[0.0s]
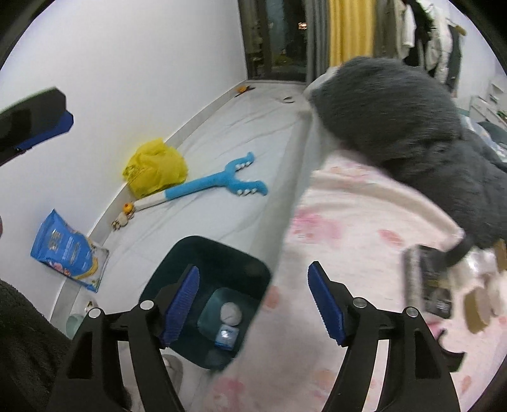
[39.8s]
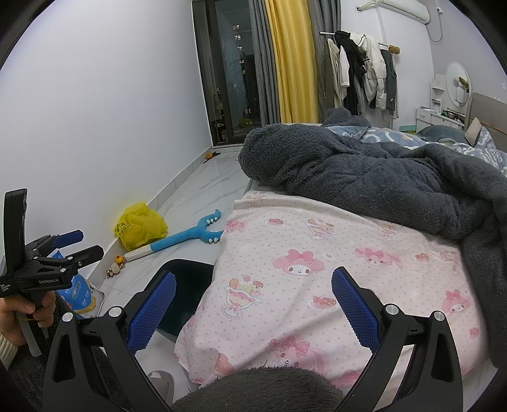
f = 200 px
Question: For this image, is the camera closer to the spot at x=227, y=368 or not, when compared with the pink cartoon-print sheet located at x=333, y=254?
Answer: yep

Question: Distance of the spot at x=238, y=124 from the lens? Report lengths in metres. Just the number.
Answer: 2.426

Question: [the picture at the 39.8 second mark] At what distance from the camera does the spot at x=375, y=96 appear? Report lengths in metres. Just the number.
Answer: 1.494

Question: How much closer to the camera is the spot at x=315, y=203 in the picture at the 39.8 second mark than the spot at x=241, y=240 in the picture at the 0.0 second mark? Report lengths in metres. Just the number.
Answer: 0.326

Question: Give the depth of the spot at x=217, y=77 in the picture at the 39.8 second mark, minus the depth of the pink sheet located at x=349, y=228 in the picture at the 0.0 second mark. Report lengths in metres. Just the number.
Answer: 1.806

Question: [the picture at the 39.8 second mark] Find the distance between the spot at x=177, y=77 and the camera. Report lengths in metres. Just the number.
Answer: 1.468

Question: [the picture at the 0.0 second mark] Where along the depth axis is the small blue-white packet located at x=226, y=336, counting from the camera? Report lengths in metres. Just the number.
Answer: 0.468

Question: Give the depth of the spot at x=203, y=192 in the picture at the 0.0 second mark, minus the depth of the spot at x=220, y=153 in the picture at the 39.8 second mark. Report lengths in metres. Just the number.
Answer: -1.456

